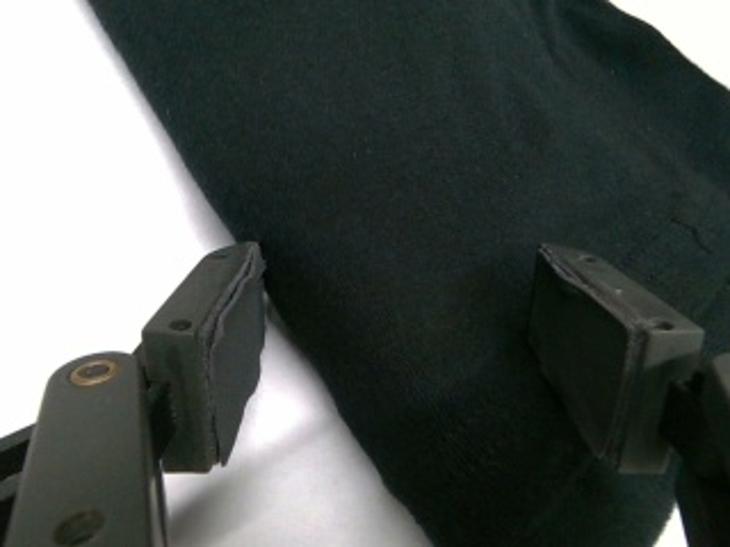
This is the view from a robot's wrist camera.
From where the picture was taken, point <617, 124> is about 19 centimetres away.
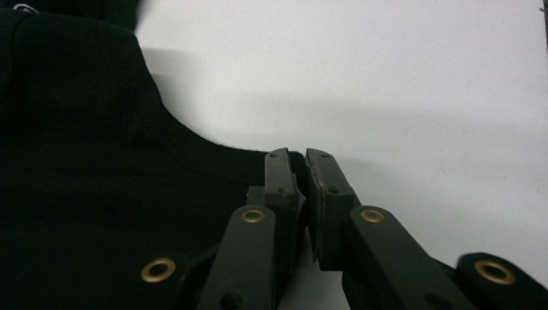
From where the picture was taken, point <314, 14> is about 16 centimetres away.
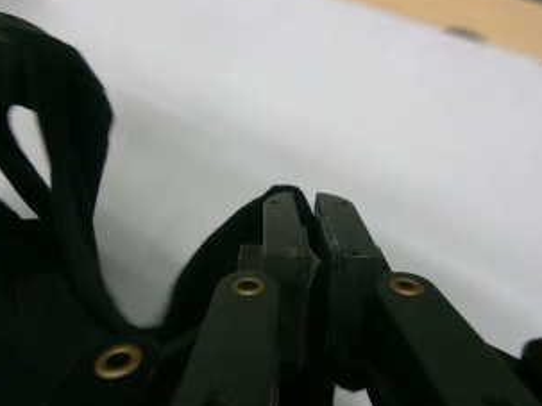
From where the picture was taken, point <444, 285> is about 20 centimetres away.
